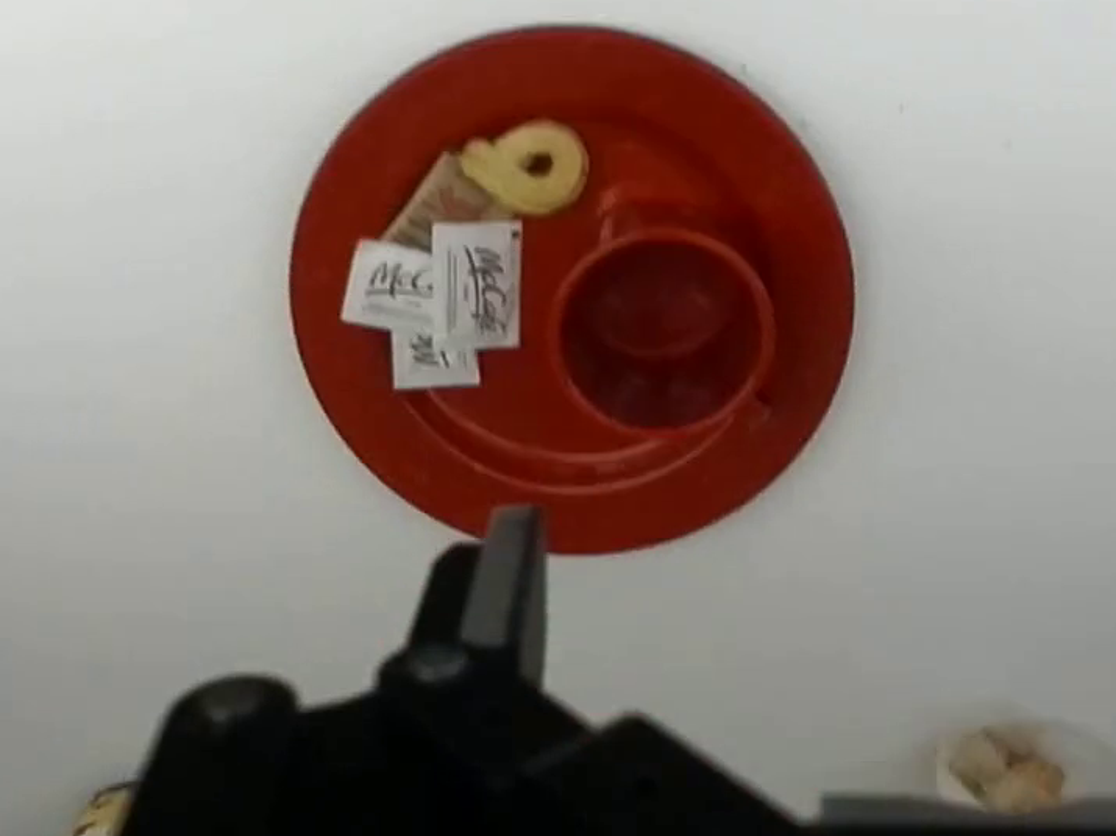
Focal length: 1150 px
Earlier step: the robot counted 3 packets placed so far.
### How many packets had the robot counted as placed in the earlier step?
3 packets

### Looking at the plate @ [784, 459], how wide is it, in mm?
260 mm

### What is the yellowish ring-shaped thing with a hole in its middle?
It looks like a ring-shaped cookie or biscuit.

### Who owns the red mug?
The photo can't show who owns the mug, so I can't tell.

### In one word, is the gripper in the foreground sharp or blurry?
Blurry

